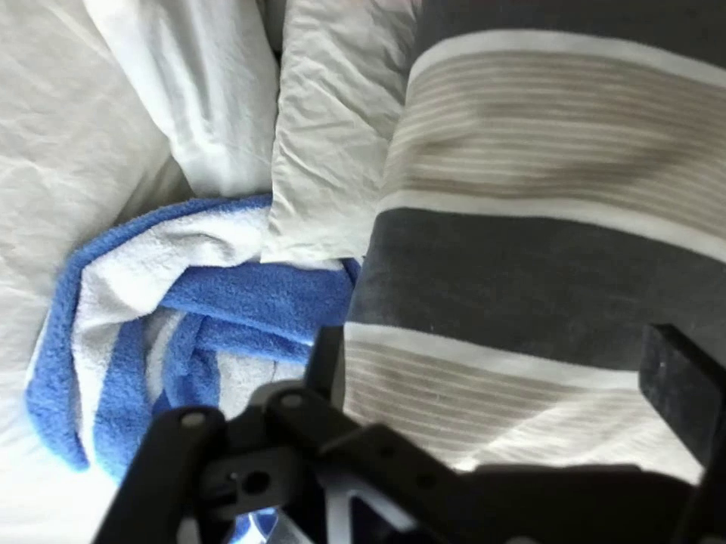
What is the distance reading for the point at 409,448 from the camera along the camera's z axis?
9.2cm

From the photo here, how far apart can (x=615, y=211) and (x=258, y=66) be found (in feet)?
0.816

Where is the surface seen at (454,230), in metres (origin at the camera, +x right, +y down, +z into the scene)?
(0.045, -0.020, 0.270)

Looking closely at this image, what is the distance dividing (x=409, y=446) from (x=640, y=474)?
41mm

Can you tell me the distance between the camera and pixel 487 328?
9.97 inches

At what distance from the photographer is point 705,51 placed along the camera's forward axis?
10.67 inches

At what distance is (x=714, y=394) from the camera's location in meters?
0.122

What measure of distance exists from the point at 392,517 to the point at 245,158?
1.161ft

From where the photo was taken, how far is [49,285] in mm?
423

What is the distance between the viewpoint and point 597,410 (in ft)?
0.885

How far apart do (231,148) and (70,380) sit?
0.715ft

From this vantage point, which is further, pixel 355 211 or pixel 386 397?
pixel 355 211

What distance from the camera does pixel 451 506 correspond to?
7.7cm

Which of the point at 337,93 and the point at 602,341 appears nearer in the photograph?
the point at 602,341

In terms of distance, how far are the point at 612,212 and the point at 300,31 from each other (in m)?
0.231

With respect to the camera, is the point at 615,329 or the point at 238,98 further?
the point at 238,98

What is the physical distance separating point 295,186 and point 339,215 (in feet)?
0.128

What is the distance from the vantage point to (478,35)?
0.280 meters

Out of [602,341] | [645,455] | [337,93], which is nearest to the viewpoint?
[602,341]

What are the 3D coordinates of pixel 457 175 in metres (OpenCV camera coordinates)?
(0.048, -0.048, 0.276)

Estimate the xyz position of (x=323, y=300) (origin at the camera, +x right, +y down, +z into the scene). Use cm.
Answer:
(-3.4, 2.5, 48.2)

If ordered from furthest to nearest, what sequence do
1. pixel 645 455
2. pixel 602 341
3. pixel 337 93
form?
pixel 337 93
pixel 645 455
pixel 602 341

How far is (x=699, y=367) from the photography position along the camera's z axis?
0.418 feet
